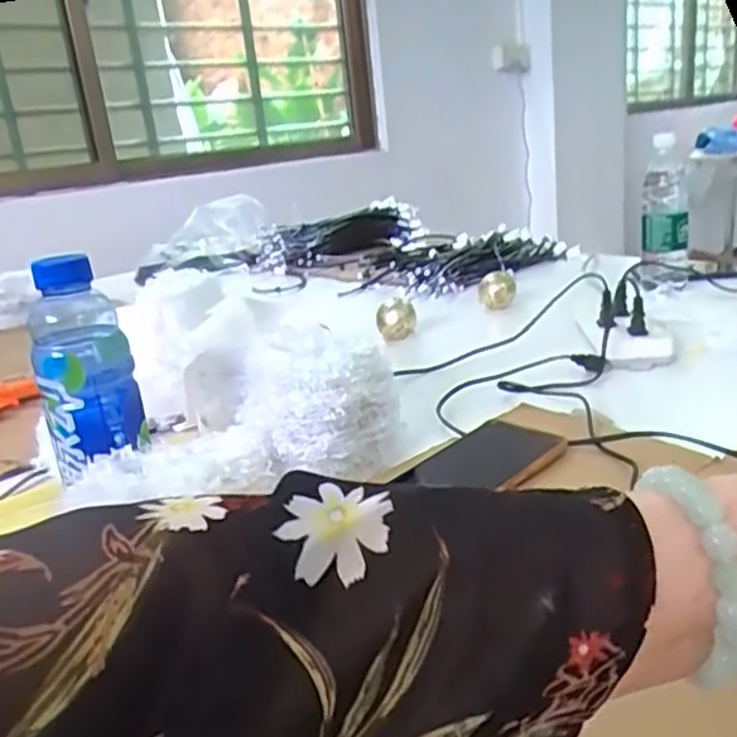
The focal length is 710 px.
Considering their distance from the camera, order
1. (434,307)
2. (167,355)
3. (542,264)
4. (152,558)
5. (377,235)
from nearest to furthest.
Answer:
(152,558), (167,355), (434,307), (542,264), (377,235)

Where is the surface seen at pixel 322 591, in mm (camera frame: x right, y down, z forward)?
(-12, 56, 180)

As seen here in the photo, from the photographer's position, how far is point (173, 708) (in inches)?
6.36

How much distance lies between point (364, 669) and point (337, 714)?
0.042ft

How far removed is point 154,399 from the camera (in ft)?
2.50

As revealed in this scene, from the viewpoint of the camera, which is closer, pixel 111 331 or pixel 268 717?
pixel 268 717

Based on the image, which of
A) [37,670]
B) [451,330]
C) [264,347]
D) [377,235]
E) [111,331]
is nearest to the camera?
[37,670]

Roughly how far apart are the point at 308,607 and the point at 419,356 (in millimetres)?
865

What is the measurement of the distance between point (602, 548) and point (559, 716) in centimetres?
4.9

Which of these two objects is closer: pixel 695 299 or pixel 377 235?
pixel 695 299

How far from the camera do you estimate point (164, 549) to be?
18.0 cm

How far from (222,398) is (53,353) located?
17.1 cm

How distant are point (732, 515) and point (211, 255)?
6.145ft

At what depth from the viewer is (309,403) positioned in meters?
0.58

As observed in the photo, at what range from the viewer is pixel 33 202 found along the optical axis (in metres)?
2.38

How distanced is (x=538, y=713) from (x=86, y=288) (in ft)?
1.52

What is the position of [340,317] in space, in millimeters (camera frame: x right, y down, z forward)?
(-56, -101, 1406)

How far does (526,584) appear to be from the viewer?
19.1cm

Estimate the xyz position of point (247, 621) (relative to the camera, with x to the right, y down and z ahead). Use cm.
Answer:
(-2.9, 6.0, 16.9)

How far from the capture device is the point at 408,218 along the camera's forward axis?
196.7 centimetres

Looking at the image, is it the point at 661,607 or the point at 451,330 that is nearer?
the point at 661,607

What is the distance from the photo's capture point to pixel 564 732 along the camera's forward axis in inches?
7.91

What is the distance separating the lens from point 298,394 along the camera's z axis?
594 millimetres
